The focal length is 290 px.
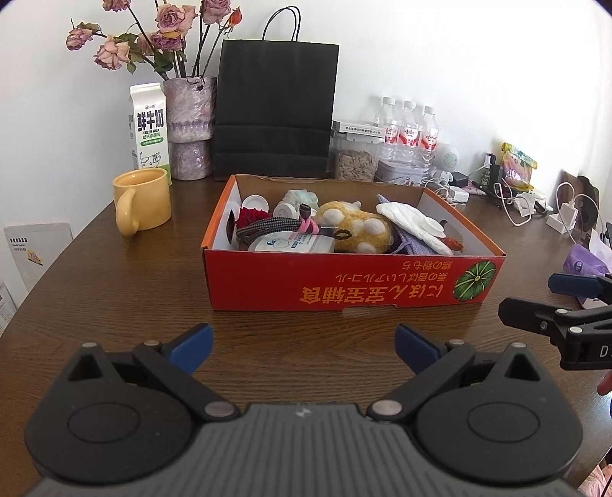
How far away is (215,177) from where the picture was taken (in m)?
0.61

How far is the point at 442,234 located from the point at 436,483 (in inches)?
13.96

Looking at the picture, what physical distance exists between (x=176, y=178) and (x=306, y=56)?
0.40m

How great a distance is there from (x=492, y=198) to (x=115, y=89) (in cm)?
113.4

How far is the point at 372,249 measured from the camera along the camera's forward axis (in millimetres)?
329

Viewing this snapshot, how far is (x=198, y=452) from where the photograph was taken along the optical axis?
4.3 centimetres

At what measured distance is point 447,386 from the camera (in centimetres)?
6.9

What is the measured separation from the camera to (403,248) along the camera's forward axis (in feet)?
1.02

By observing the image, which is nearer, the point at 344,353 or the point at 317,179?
the point at 344,353

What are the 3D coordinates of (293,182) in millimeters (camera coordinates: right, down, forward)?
(-16, -113, 433)

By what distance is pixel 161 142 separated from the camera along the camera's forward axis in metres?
0.51

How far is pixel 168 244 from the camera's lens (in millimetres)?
367

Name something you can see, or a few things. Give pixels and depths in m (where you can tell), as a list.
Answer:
- braided cable (267, 226)
- yellow plush toy (355, 226): 0.333 m
- yellow mug (143, 206): 0.374 m
- white wipes pack (290, 242): 0.305 m
- red cardboard box (344, 283): 0.262 m
- white cloth (413, 226): 0.321 m

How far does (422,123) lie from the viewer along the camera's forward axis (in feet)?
2.20

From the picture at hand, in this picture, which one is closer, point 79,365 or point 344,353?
point 79,365

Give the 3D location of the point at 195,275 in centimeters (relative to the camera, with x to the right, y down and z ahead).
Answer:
(-12.6, 2.4, 31.5)

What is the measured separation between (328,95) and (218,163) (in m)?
0.28

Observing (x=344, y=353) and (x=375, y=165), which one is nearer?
(x=344, y=353)
